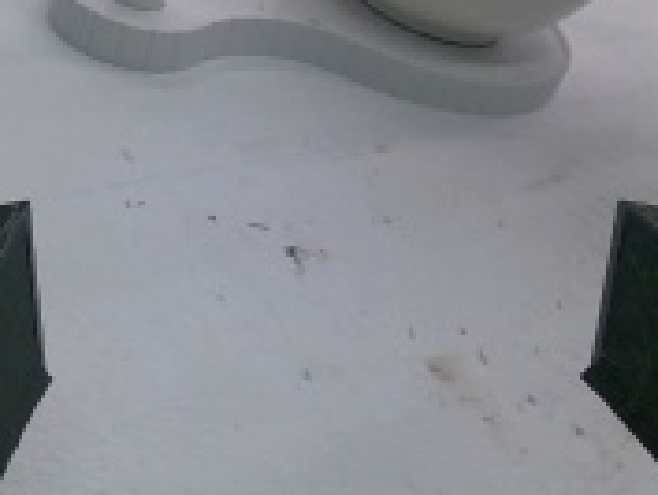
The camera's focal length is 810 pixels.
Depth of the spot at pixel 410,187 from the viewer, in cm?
Around 28 centimeters.
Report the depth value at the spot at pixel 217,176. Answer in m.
Around 0.24 meters.
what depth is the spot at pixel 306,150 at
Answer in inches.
Around 11 inches.
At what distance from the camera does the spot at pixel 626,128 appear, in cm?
Around 38 centimeters.
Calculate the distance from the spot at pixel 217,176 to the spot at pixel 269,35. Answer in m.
Around 0.09 meters.
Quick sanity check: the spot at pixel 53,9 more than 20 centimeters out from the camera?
Yep.
